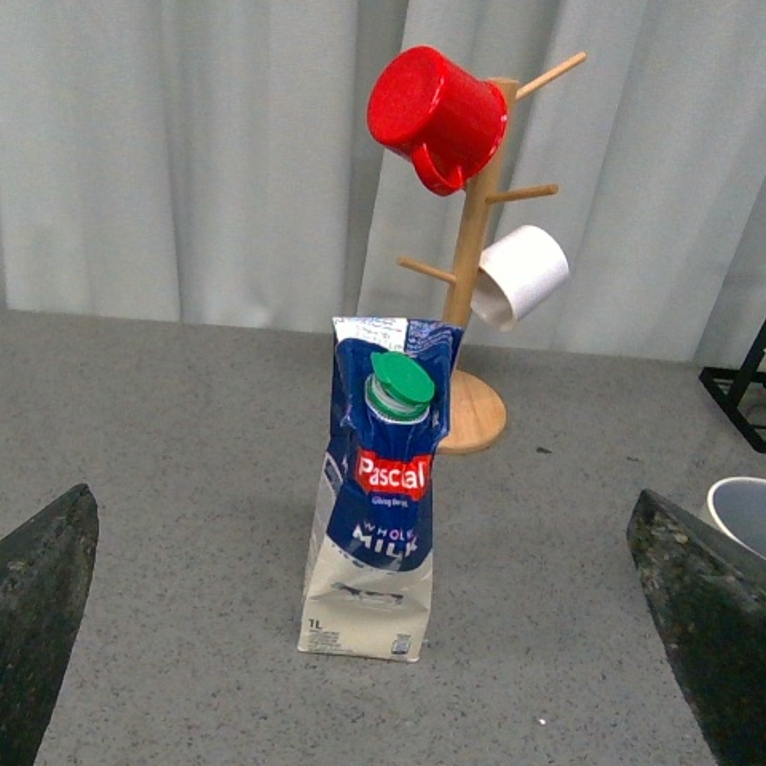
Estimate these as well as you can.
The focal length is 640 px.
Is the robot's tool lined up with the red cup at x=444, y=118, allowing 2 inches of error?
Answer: no
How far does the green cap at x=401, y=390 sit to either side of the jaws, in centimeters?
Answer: right 3.7
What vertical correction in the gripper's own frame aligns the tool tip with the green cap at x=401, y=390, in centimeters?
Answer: down 7.3
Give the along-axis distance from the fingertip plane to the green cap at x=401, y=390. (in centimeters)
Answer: 17.1
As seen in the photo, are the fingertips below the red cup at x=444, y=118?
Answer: yes
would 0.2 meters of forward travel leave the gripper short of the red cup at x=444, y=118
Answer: yes
